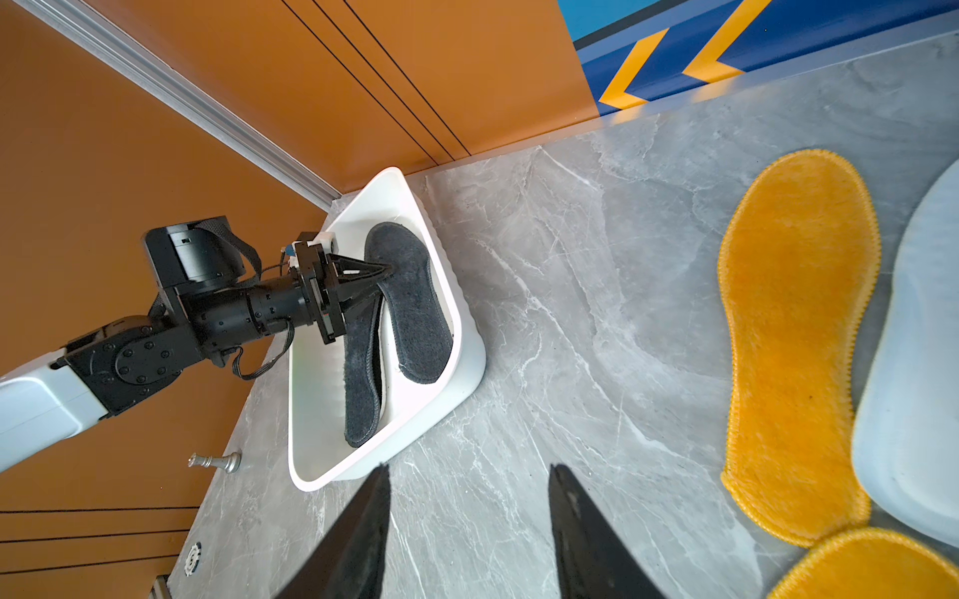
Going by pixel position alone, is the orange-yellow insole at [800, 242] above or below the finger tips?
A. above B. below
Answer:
A
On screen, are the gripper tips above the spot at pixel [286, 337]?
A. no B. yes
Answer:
A
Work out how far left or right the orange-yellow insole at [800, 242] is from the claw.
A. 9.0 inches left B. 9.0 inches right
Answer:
B
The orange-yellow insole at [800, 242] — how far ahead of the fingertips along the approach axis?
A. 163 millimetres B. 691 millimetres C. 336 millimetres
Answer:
A
